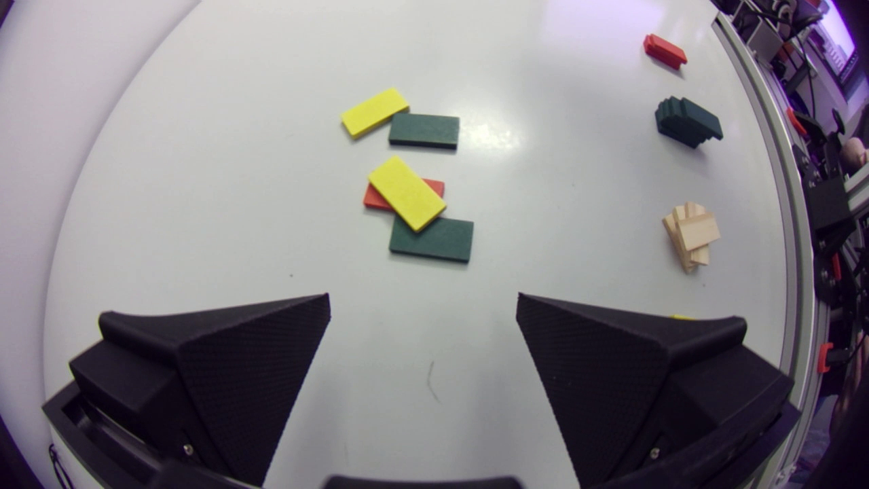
Q1. Does the yellow brick at pixel [409, 194] have a width below 45 mm? Write 1 for yes and 0 for no.
A1. 1

Q2. What 3D move in camera directions (left/right, up/down, forward/back) takes the yellow brick at pixel [409, 194] to the position of the green brick at pixel [442, 242]? (in millimeters) Roughly is fine.
A2. 17 mm to the right, 25 mm down, 3 mm back.

